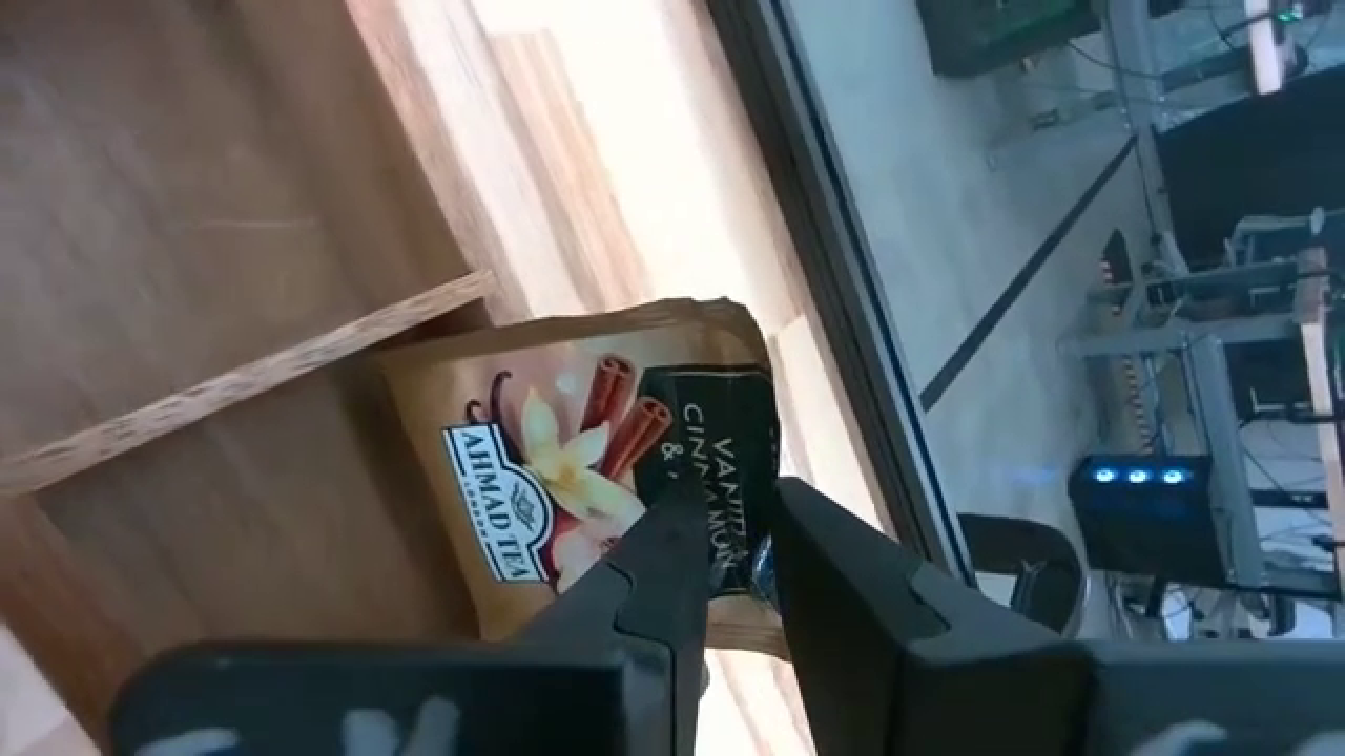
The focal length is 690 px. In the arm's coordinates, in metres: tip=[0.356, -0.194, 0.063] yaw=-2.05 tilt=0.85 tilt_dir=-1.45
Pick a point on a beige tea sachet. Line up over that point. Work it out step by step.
Beige tea sachet: pixel (599, 473)
Going straight down, the gripper lands at: (508, 476)
Error right in the image ≈ -0.016 m, after correcting for the viewing angle (in raw pixels, the point is right of the landing spot)
Error up in the image ≈ 0.004 m
Image right, in the arm's axes = (cos(yaw), sin(yaw)) = (cos(-2.05), sin(-2.05)) = (-0.461, -0.887)
Image up, in the arm's axes = (-sin(yaw), cos(yaw)) = (0.887, -0.461)
Move = error right · image right + error up · image up = -0.016 · (-0.461, -0.887) + 0.004 · (0.887, -0.461) = (0.011, 0.012) m
New position = tip + move = (0.356, -0.194) + (0.011, 0.012) = (0.367, -0.182) m
Length of the move = √(0.011² + 0.012²) = 0.016 m
Lined up before the move (within 0.02 m)? 0.016 < 0.02, so yes
